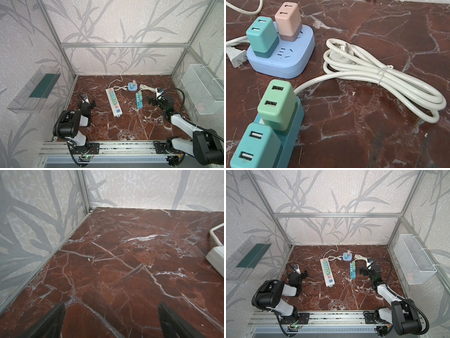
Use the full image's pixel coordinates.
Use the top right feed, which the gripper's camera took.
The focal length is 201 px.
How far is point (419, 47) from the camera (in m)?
0.340
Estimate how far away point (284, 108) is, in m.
0.208
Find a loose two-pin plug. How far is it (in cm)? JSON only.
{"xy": [235, 59], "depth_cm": 34.1}
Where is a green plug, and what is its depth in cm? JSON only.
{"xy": [277, 107], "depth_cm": 20.4}
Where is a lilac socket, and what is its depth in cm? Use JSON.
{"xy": [291, 61], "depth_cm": 30.7}
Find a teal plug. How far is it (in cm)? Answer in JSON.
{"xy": [255, 153], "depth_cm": 17.6}
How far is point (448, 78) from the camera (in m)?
0.296
